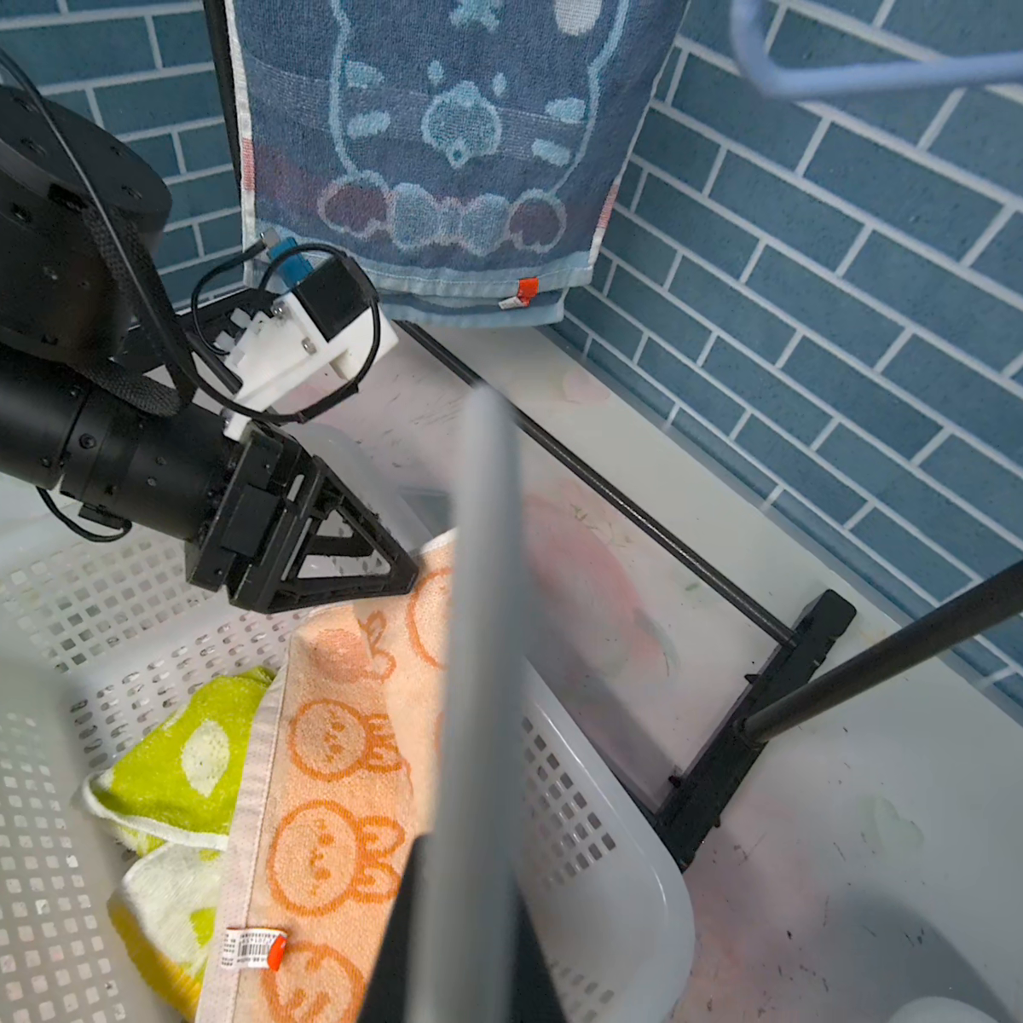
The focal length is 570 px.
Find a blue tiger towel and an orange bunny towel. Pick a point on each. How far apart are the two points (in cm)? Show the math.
Blue tiger towel: at (435, 125), depth: about 32.8 cm
Orange bunny towel: at (338, 794), depth: about 30.6 cm
Difference in the image plane: about 35.0 cm
Depth difference = 32.8 - 30.6 = 2.2 cm
Straight-line distance = sqrt(difference in the image plane^2 + depth difference^2) = sqrt(35.0^2 + 2.2^2) = 35.1 cm
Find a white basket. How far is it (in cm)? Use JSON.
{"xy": [49, 644], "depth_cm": 34.7}
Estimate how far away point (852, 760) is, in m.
0.410
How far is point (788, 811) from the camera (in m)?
0.386
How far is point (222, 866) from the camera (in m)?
0.287
